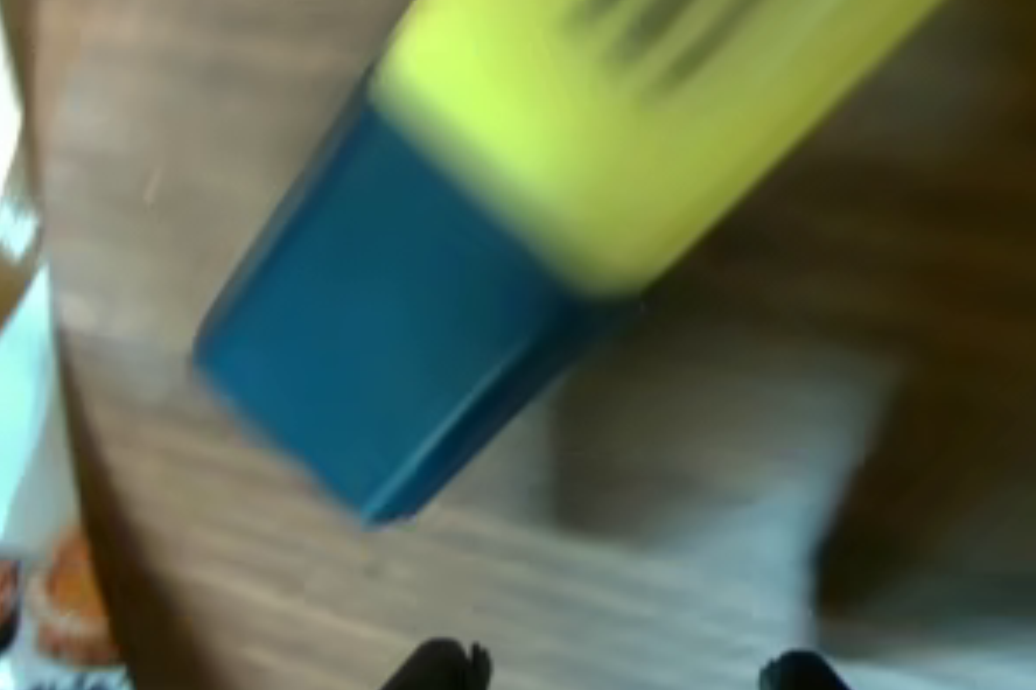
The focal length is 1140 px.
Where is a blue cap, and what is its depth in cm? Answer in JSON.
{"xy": [397, 323], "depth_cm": 8.2}
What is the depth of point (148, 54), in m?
0.101
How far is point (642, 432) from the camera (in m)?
0.099
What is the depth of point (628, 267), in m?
0.074
